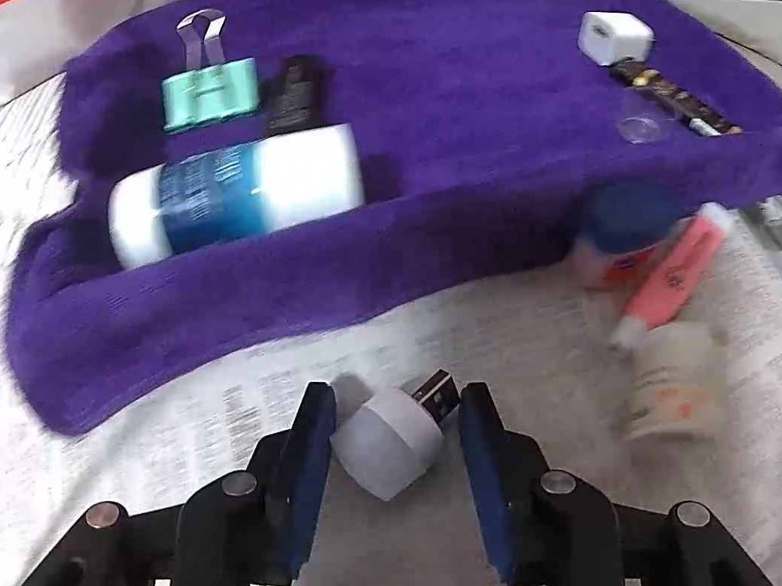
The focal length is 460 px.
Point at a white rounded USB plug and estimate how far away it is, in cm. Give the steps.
Location: (396, 434)
Edges: (372, 395), (434, 462)
Span in pixels = √((434 - 372)² + (462 - 395)²) = 91 px
True span ≈ 2.2 cm
Depth = focal length × true span / span in pixels = 460 × 2.2 / 91 = 11.1 cm
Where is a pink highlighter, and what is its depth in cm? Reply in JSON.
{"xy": [666, 283], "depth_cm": 13.5}
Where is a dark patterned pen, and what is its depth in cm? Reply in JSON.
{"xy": [674, 100], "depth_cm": 19.1}
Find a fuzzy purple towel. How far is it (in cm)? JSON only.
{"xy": [404, 88], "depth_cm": 20.2}
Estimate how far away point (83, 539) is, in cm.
5.8
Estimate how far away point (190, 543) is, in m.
0.061
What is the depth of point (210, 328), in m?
0.125
